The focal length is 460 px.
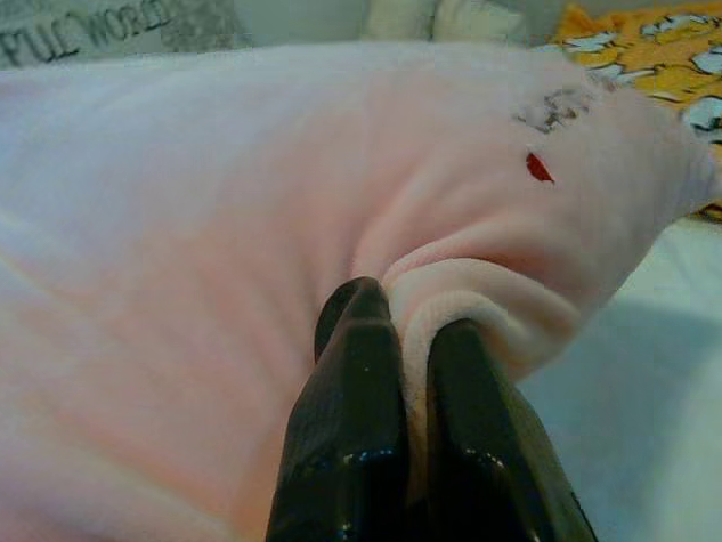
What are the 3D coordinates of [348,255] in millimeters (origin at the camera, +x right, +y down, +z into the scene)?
(-3, -4, 117)

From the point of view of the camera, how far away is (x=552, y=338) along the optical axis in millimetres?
116

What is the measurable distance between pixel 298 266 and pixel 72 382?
2.04 inches

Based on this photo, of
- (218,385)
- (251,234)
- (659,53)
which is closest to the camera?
(218,385)

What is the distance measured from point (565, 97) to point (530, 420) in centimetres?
13.5

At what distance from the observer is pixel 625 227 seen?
14.8 cm

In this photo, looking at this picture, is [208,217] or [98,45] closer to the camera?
[208,217]

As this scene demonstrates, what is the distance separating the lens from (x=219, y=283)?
109mm

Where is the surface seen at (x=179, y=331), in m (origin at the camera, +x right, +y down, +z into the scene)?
(-0.039, 0.013, 0.101)

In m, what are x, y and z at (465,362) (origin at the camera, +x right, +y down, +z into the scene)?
(0.015, 0.013, 0.068)

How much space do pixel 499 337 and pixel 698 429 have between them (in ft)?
0.799

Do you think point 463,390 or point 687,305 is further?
point 687,305

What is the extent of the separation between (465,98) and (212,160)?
0.082 metres

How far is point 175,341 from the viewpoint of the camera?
9.9cm

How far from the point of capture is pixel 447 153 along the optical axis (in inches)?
5.13

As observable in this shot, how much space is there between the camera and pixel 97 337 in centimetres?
9.7

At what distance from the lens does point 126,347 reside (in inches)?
3.79

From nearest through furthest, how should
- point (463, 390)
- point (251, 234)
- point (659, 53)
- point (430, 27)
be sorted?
1. point (463, 390)
2. point (251, 234)
3. point (659, 53)
4. point (430, 27)

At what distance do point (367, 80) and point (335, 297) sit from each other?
0.088 meters

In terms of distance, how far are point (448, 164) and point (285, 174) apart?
0.147 ft

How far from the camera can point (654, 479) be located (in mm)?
244

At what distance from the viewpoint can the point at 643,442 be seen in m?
0.260
